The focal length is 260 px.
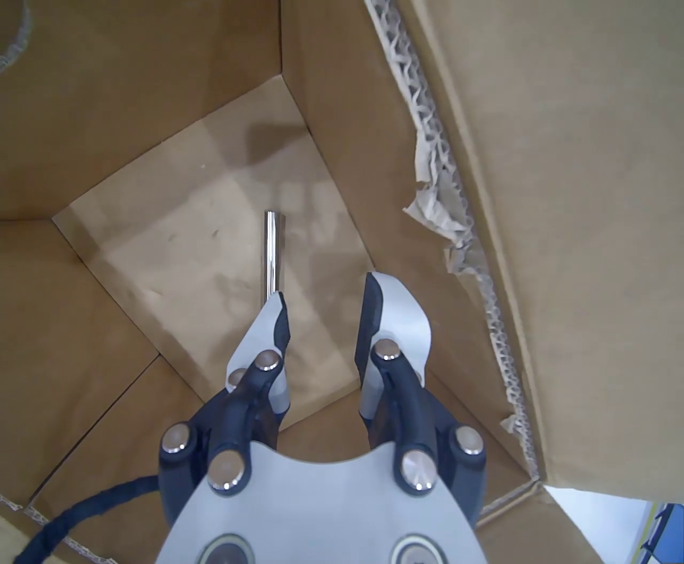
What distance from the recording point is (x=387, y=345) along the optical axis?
0.287ft

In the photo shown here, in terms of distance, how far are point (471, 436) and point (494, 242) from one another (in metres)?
0.06

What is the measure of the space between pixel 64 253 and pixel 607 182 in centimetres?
30.6

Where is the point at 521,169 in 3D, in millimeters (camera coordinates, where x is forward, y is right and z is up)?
(68, 51, 31)

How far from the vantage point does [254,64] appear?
15.2 centimetres

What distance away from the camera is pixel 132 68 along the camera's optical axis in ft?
0.35

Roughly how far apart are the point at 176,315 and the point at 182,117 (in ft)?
0.52

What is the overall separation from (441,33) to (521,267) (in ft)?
0.23

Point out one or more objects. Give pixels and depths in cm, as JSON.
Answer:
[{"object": "metal rod", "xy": [273, 250], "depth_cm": 21.2}]

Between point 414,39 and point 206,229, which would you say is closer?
point 414,39

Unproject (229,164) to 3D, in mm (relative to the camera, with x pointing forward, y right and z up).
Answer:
(199, -83, 92)

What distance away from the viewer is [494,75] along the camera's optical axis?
0.06 meters

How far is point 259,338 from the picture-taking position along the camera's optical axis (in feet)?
0.32

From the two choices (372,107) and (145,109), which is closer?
(372,107)

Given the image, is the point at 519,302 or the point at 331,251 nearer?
the point at 519,302

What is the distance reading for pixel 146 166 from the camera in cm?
19.1

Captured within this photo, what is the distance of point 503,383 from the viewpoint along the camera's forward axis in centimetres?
11.7

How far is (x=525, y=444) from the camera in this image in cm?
12.9
